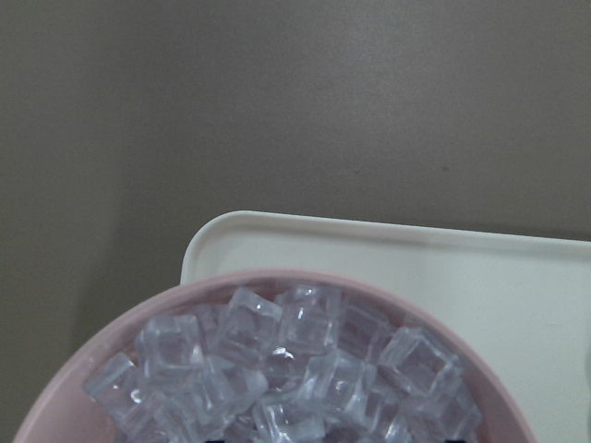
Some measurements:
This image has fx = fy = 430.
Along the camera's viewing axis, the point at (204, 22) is 28 cm out.
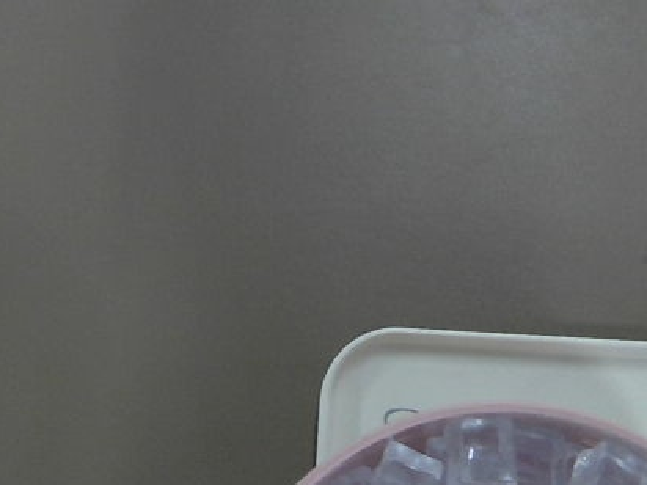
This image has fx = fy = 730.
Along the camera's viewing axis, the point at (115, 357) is 36 cm out.
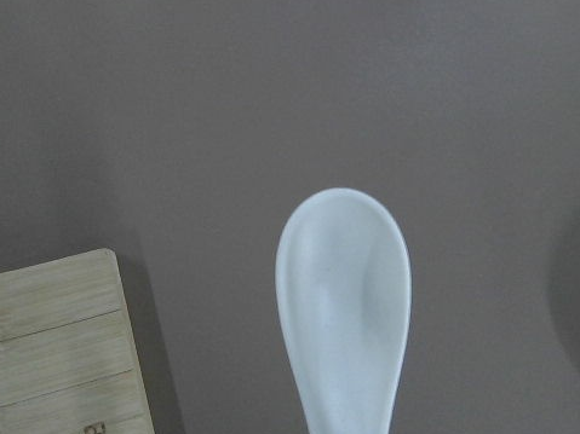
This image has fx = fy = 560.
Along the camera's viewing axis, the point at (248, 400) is 30 cm out.
